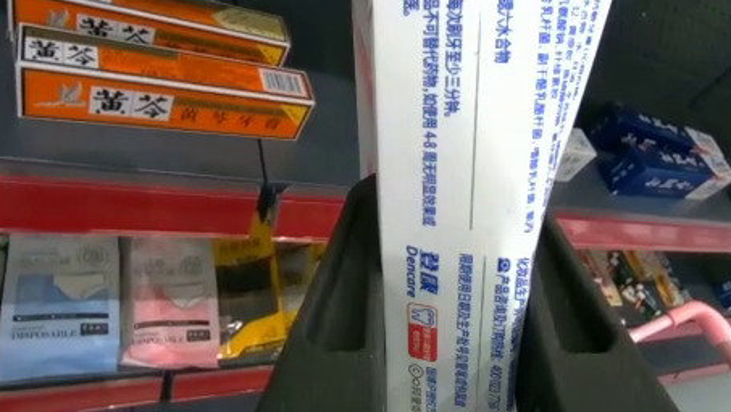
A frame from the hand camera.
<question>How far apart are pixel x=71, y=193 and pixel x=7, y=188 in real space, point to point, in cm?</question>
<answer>3.3 centimetres</answer>
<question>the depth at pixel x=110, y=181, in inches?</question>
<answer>13.8 inches</answer>
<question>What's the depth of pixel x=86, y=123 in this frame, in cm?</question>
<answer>36.6 centimetres</answer>
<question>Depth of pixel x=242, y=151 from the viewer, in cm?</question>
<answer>41.0 centimetres</answer>
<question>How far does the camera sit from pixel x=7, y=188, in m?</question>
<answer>0.328 metres</answer>
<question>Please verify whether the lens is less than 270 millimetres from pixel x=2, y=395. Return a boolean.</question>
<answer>false</answer>
